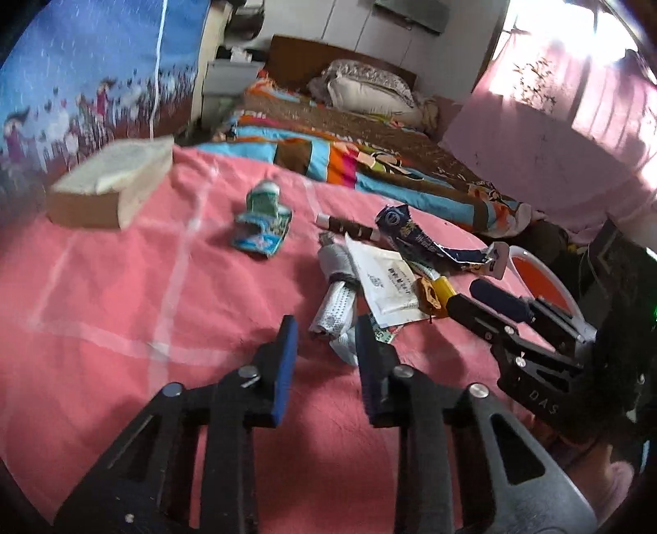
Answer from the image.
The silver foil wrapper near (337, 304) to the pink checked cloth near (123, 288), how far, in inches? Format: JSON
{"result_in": 4.8}
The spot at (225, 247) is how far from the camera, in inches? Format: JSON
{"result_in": 6.2}
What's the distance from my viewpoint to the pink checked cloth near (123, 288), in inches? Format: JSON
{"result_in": 4.3}
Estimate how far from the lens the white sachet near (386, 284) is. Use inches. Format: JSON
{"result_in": 6.3}
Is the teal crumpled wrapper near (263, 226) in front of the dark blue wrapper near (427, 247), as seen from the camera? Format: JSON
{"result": true}
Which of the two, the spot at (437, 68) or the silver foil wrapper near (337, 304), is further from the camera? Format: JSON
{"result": "spot at (437, 68)"}
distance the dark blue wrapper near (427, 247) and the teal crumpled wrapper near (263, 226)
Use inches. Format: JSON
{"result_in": 5.2}
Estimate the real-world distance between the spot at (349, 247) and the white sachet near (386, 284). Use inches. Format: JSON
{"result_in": 1.4}
